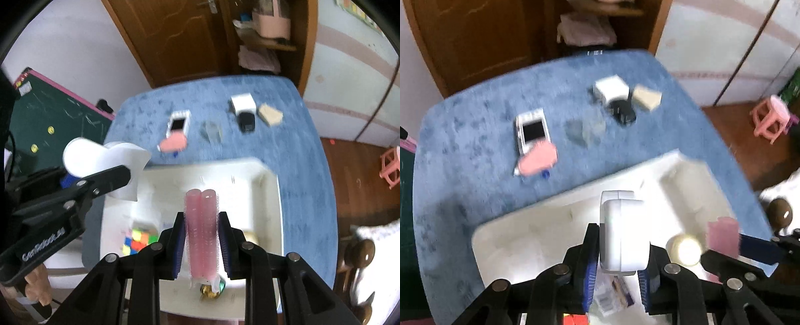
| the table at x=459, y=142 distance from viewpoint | 34.6 centimetres |
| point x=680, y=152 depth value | 36.4 centimetres |
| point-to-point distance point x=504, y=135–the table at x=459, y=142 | 10.6 centimetres |
